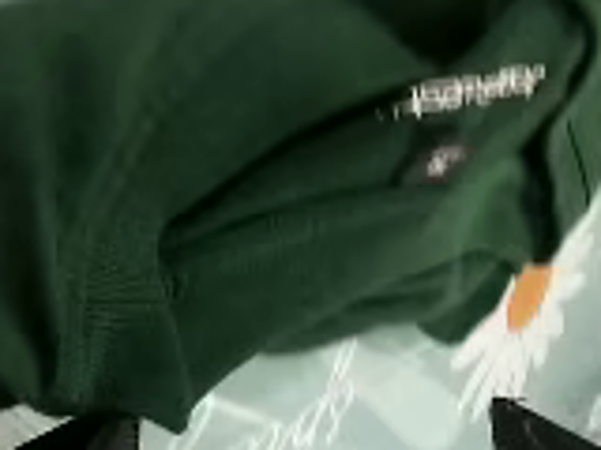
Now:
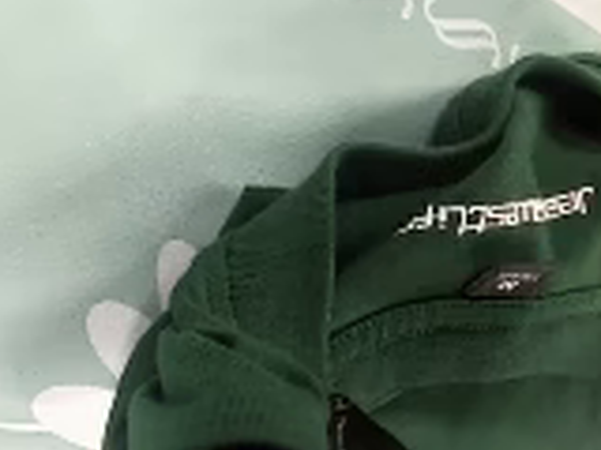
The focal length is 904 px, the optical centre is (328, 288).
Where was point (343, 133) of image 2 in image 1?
out of view
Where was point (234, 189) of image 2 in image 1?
out of view
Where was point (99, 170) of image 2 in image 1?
out of view
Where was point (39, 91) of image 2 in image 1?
out of view
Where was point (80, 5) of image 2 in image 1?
out of view
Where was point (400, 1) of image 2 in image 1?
out of view
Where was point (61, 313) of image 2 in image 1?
out of view
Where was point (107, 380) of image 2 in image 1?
out of view
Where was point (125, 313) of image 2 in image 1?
out of view
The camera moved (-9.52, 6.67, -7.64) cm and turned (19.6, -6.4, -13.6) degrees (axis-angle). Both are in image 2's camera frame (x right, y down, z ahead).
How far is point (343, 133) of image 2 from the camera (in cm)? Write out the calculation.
Same point in image 1: out of view, so can't triangulate
Depth ≈ 21.2 cm
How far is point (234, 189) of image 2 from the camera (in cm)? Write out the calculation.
Same point in image 1: out of view, so can't triangulate
Depth ≈ 19.9 cm
